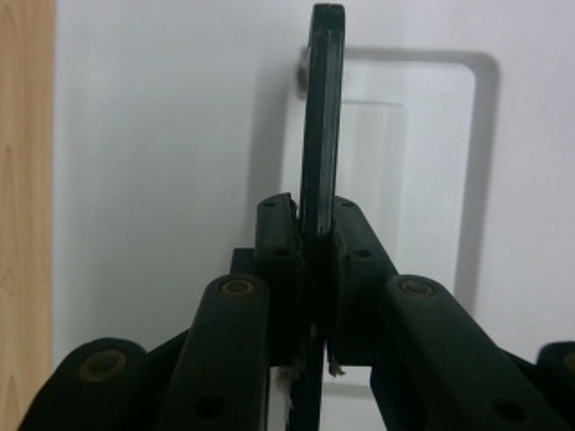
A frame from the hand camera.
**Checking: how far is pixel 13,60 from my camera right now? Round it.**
approximately 27 centimeters

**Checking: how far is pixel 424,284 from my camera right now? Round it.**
approximately 8 centimeters

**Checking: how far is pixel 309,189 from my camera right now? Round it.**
approximately 9 centimeters

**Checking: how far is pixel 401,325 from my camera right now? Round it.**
approximately 7 centimeters

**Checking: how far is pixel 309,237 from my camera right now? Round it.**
approximately 9 centimeters

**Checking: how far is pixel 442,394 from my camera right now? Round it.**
approximately 5 centimeters

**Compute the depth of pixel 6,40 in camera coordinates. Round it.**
approximately 27 centimeters

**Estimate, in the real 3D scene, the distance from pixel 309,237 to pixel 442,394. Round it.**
approximately 4 centimeters

